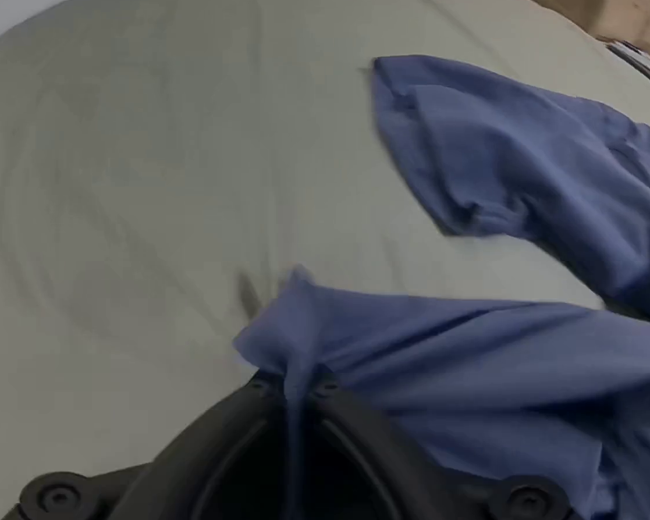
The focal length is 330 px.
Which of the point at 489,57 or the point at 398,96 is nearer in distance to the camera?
the point at 398,96

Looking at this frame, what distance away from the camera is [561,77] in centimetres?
25.0

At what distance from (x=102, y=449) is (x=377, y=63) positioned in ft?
0.888

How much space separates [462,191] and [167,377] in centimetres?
15.1

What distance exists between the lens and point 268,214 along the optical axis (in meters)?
0.149

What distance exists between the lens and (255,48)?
0.228 meters

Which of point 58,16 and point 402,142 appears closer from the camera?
point 402,142

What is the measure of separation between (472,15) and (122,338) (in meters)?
0.468

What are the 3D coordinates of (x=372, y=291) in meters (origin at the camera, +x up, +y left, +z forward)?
(-0.013, -0.019, 0.133)

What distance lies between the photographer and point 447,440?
0.104 m

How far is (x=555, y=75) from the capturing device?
25.0 cm

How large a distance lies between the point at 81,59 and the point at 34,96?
0.222ft

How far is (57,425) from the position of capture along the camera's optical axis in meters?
0.095

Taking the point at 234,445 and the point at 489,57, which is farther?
the point at 489,57

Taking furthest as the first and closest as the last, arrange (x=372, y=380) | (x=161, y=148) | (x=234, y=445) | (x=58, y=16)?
(x=58, y=16) → (x=161, y=148) → (x=372, y=380) → (x=234, y=445)

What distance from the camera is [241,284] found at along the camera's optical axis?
0.132 meters

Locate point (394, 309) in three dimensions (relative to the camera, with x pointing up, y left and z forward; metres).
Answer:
(-0.019, -0.027, 0.126)

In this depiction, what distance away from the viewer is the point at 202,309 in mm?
126

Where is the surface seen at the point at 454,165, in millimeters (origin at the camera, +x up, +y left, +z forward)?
(45, -64, 150)

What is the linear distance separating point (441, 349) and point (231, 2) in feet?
1.329

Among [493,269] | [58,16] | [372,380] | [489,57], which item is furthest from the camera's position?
[58,16]

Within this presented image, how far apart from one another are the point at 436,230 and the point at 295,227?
66 mm

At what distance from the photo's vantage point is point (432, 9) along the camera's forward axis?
0.991ft
